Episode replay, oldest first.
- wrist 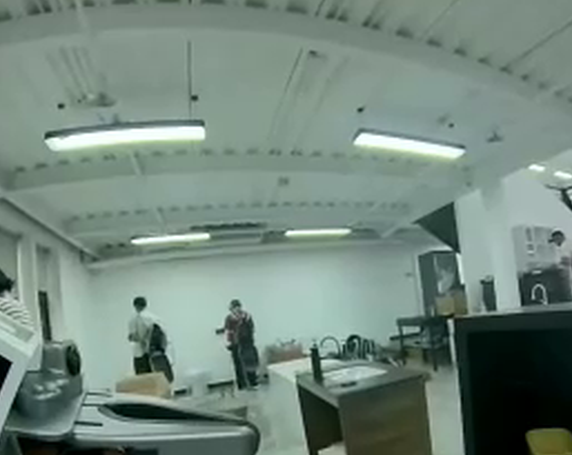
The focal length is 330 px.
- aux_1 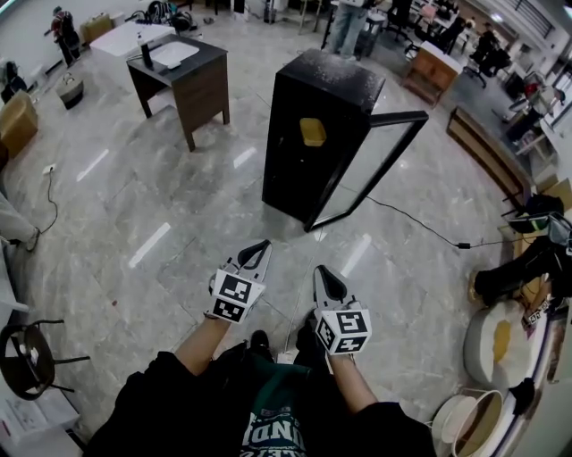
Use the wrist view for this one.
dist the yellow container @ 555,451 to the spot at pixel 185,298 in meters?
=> Between the yellow container @ 555,451 and the spot at pixel 185,298, the distance is 5.62 m.
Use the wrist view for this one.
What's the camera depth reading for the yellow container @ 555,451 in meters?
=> As far as I can tell, the yellow container @ 555,451 is 0.49 m from the camera.
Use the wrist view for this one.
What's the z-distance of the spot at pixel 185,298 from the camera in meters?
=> From where the picture was taken, the spot at pixel 185,298 is about 5.59 m away.
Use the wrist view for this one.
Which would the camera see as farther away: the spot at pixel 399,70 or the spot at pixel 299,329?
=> Comparing the spot at pixel 399,70 with the spot at pixel 299,329, the object at greater depth is the spot at pixel 299,329.
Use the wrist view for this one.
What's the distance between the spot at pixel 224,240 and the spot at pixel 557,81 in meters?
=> The estimated distance from the spot at pixel 557,81 to the spot at pixel 224,240 is 5.05 m.
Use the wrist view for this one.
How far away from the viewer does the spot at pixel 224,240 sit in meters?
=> From where the picture was taken, the spot at pixel 224,240 is about 5.82 m away.
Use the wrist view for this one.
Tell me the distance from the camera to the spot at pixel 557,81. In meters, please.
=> Looking through the camera, the spot at pixel 557,81 is about 2.41 m away.
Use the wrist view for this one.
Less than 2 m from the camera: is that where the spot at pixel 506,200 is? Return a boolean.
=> false
